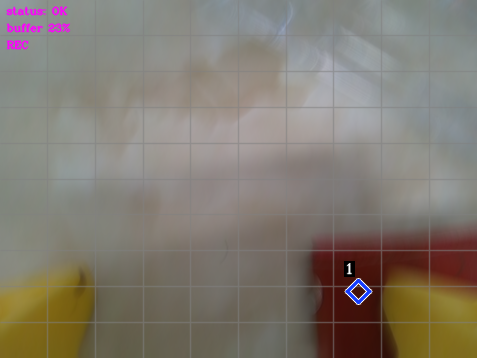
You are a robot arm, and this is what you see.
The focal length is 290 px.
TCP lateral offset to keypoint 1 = right by 4 cm
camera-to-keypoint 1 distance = 10 cm
